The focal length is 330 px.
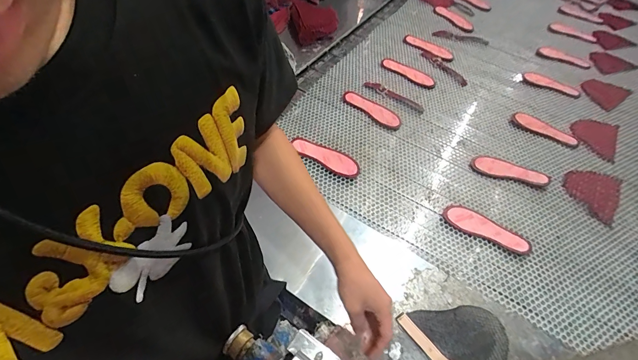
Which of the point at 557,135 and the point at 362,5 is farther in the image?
the point at 362,5

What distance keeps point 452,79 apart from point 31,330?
1403 mm

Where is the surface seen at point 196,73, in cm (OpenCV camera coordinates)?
(-8.8, -7.6, 24.0)

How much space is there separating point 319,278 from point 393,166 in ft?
1.491

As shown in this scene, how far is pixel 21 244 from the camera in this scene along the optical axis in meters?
0.176

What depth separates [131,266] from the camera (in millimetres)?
236

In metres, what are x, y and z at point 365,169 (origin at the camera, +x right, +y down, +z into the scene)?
(0.144, -0.034, 1.047)

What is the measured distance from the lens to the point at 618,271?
2.803 ft

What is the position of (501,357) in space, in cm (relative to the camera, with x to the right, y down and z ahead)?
(36.3, 35.1, 66.5)

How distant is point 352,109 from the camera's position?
3.829ft

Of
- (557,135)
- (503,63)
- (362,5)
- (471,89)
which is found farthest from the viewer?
(362,5)

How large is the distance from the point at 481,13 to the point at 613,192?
1059 mm

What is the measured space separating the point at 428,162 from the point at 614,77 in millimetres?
901

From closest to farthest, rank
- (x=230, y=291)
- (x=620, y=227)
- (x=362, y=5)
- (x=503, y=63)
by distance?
(x=230, y=291), (x=620, y=227), (x=503, y=63), (x=362, y=5)

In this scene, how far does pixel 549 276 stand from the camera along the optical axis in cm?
84.9

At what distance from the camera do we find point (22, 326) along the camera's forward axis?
0.641 ft

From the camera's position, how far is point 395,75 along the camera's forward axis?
1.322 metres

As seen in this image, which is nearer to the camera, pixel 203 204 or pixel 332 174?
pixel 203 204

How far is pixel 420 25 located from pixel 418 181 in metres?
0.967

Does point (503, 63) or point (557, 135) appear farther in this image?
point (503, 63)

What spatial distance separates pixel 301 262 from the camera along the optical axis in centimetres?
77.9

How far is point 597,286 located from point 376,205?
57.4cm

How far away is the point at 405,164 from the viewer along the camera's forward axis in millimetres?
1053
